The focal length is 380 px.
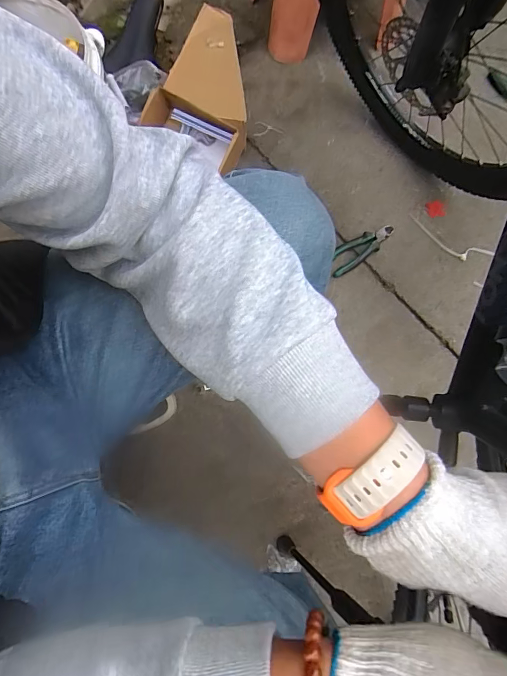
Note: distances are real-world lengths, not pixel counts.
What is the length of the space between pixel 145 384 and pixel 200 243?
18.0cm

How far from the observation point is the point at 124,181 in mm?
201

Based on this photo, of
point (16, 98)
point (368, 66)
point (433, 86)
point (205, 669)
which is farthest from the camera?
point (368, 66)

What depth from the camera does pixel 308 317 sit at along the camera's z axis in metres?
0.218

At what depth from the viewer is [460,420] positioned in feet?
1.329

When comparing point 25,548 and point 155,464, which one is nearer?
point 25,548

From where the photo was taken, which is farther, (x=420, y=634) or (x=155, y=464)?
(x=155, y=464)

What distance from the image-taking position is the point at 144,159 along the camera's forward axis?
0.222 m

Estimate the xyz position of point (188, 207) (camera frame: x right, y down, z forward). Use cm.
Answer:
(-3.9, -7.9, 22.7)

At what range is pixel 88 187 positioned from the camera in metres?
0.206

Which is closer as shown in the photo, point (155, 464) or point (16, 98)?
point (16, 98)

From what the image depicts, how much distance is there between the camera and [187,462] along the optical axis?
665 millimetres

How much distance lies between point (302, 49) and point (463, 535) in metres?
1.035

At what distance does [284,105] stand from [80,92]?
0.791m

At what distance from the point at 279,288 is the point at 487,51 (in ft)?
1.678

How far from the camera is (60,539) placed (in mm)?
335

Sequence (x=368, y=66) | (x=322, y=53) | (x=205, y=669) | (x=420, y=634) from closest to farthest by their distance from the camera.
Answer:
1. (x=420, y=634)
2. (x=205, y=669)
3. (x=368, y=66)
4. (x=322, y=53)

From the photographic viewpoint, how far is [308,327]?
218mm

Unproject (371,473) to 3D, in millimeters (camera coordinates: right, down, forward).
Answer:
(64, 73, 204)

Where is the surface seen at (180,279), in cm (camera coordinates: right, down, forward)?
(-4.4, -3.5, 22.6)

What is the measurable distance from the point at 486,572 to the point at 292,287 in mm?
175

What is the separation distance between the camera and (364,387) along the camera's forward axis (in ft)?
0.726

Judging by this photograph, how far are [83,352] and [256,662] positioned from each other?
10.16 inches
